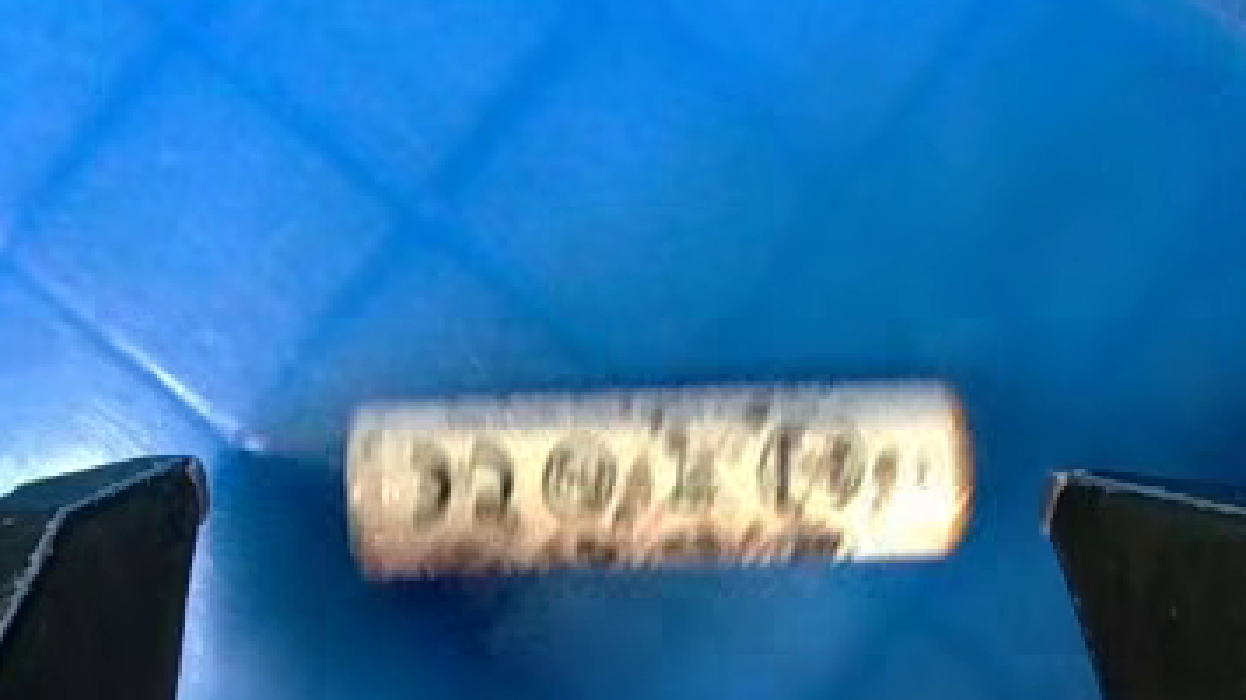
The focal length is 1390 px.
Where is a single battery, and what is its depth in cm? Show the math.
Pixel: (656, 481)
Edge pixels: (344, 490), (974, 469)
Span in pixels = sqrt((974 - 344)^2 + (490 - 469)^2) = 630 px
Real span: about 4.7 cm
Distance = focal length * real span / span in pixels = 1390 * 4.7 / 630 = 10.4 cm
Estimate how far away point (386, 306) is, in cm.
11.1
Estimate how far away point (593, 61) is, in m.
0.111
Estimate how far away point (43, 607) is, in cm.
7.2
